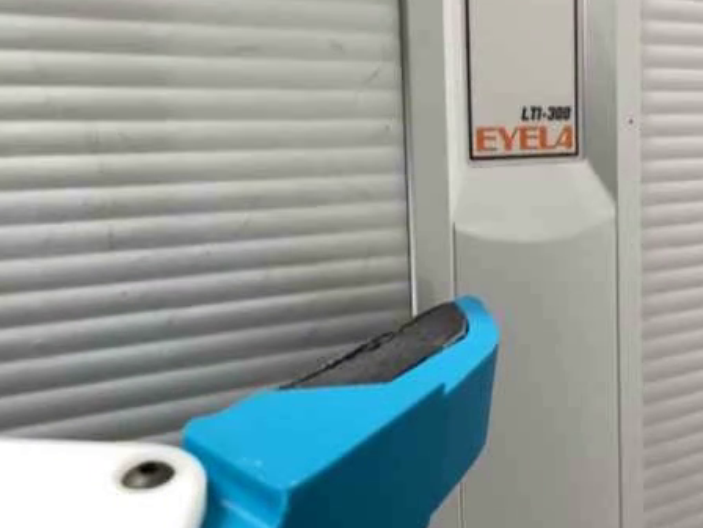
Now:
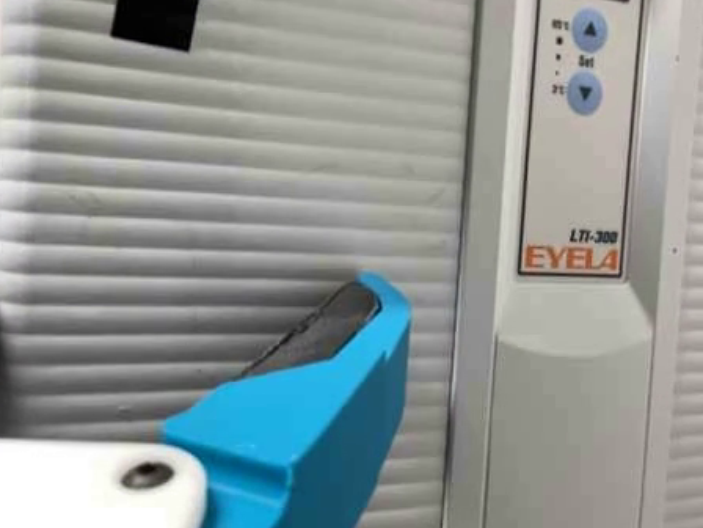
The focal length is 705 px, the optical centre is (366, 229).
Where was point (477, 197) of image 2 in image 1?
[418, 74]
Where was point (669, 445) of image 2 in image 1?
[641, 328]
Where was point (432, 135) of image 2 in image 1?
[360, 8]
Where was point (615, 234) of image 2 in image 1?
[569, 110]
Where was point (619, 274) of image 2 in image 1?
[575, 152]
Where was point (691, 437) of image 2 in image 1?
[662, 318]
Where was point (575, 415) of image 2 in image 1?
[543, 305]
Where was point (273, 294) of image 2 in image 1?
[200, 200]
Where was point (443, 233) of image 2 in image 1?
[384, 118]
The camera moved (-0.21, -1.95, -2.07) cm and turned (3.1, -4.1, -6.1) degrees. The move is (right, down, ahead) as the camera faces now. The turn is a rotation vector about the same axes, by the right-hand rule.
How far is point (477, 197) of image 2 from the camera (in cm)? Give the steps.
Same point in image 1: (418, 74)
Lens distortion: small
Corrected for the turn = (418, 74) rotated by (-3.1, 4.1, 6.1) degrees = (482, 121)
Disparity in y = 121 - 197 = -76 px
Pixels from centre = 121 - 229 = -108 px
Depth = (focal length · move down - pixels from centre · move ahead) / disparity = (705 · (-1.95) - (-108) · (-2.07)) / (-76) = (-1374.75 - 223.56) / (-76) = -1598.31 / (-76) = 21.0 cm
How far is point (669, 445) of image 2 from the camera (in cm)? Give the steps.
Same point in image 1: (641, 328)
Lens distortion: small
Corrected for the turn = (641, 328) rotated by (-3.1, 4.1, 6.1) degrees = (689, 404)
Disparity in y = 404 - 445 = -41 px
Pixels from centre = 404 - 229 = 175 px
Depth = (focal length · move down - pixels from centre · move ahead) / disparity = (705 · (-1.95) - 175 · (-2.07)) / (-41) = (-1374.75 - (-362.25)) / (-41) = -1012.5 / (-41) = 24.7 cm
